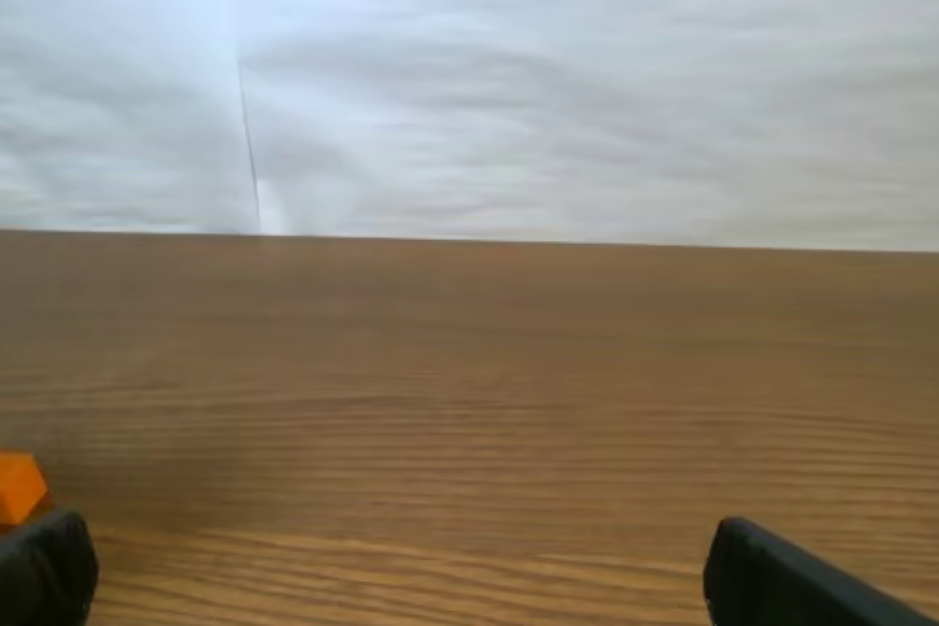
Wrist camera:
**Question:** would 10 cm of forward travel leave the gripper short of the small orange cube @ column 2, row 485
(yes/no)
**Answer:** yes

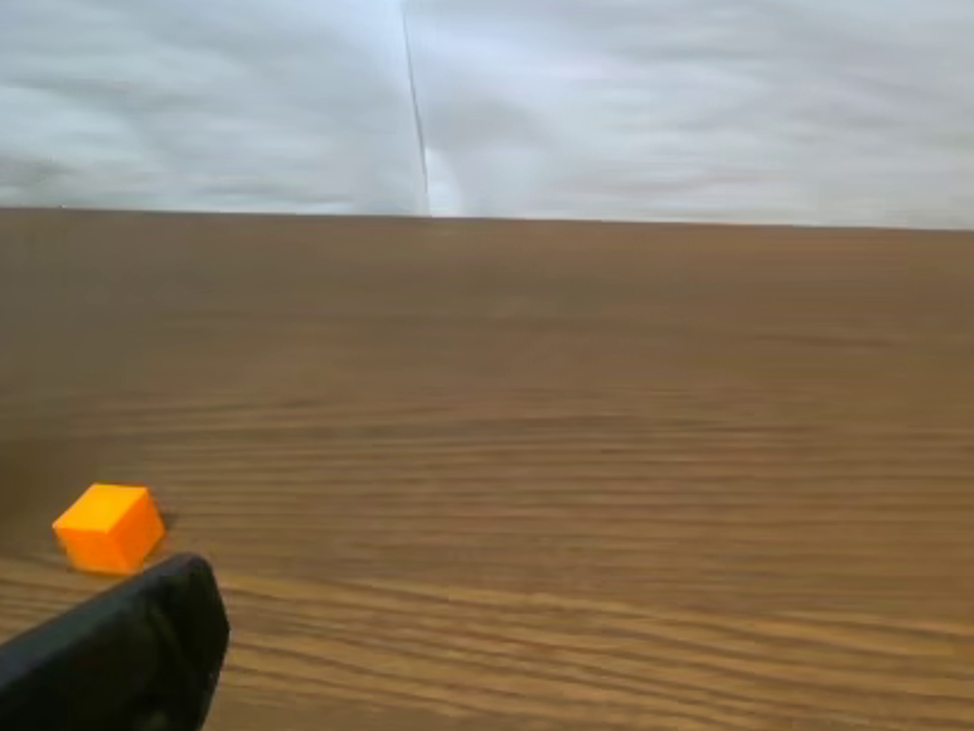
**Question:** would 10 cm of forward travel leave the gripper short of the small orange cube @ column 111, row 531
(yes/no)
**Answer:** yes

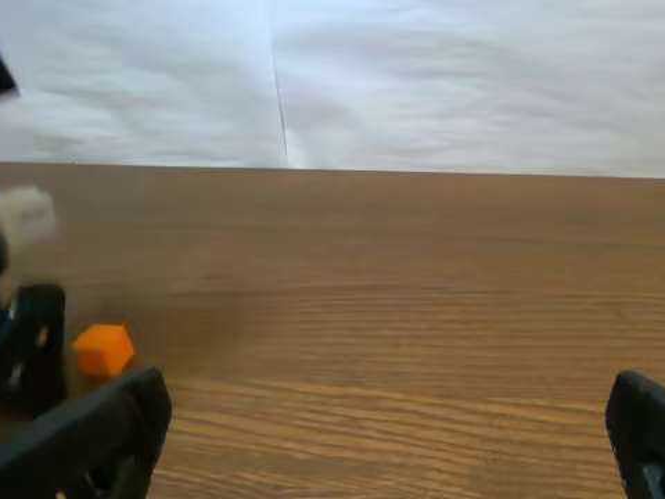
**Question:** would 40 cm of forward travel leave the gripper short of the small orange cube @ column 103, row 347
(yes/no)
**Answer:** no

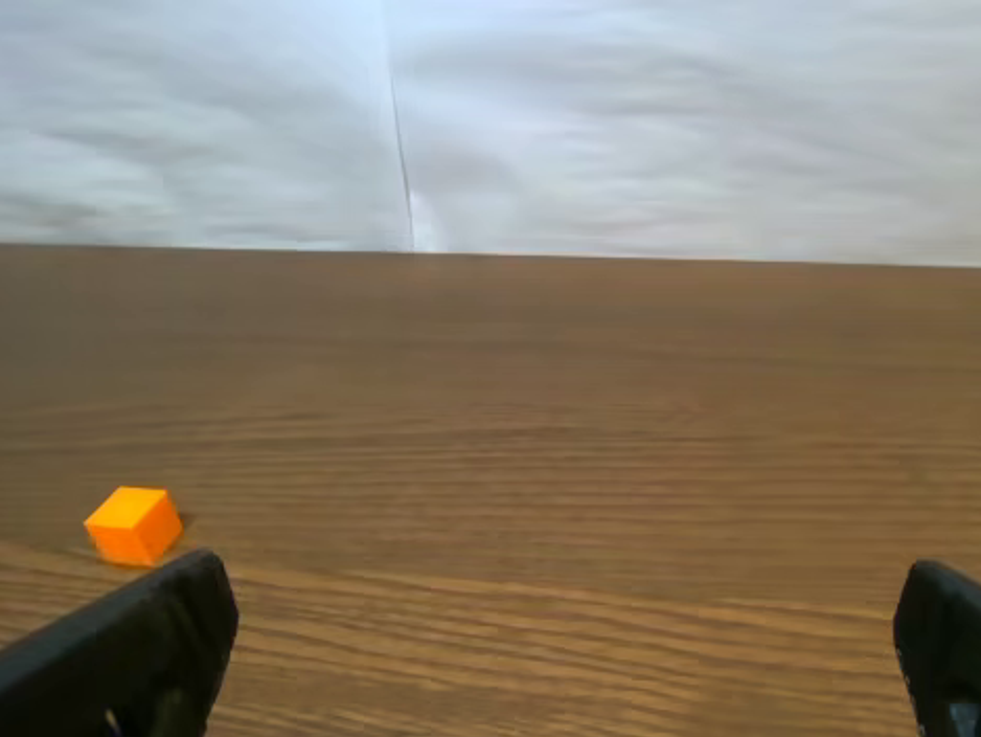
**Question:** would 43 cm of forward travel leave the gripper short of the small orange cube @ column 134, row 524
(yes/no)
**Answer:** no

